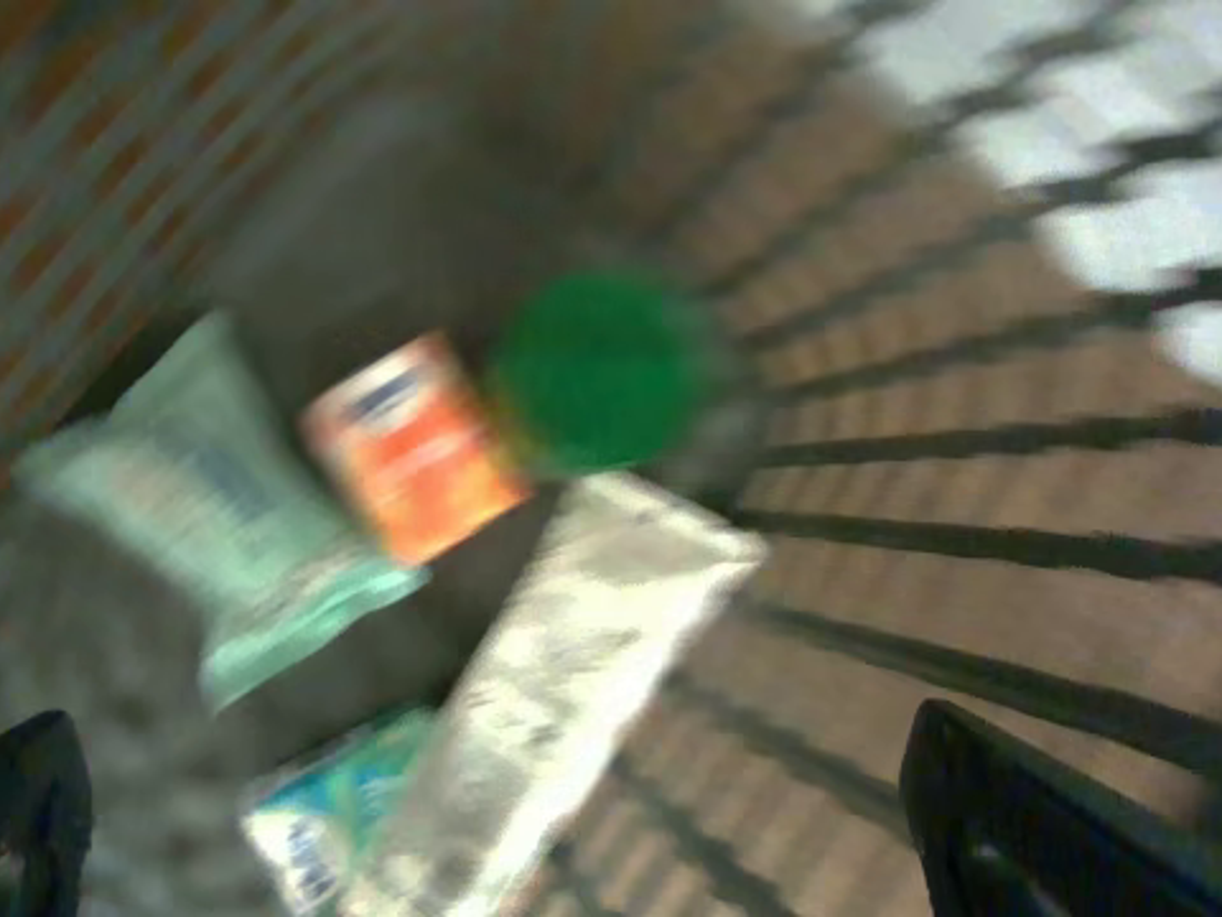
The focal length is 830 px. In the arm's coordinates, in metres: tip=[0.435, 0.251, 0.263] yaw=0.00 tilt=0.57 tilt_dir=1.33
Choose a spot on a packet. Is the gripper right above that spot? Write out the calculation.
Packet: pixel (632, 576)
Going straight down, the gripper lands at: (407, 602)
Error right in the picture ≈ 0.082 m
Error up in the picture ≈ 0.012 m
Picture right, in the arm's axes = (cos(yaw), sin(yaw)) = (cos(0.00), sin(0.00)) = (1.000, 0.000)
Picture up, in the arm's axes = (-sin(yaw), cos(yaw)) = (0.000, 1.000)
Move = error right * picture right + error up * picture up = 0.082 * (1.000, 0.000) + 0.012 * (0.000, 1.000) = (0.082, 0.012) m
New position = tip + move = (0.435, 0.251) + (0.082, 0.012) = (0.517, 0.263) m
Length of the move = sqrt(0.082^2 + 0.012^2) = 0.083 m
Lined up (within 0.02 m)? 0.083 >= 0.02, so no
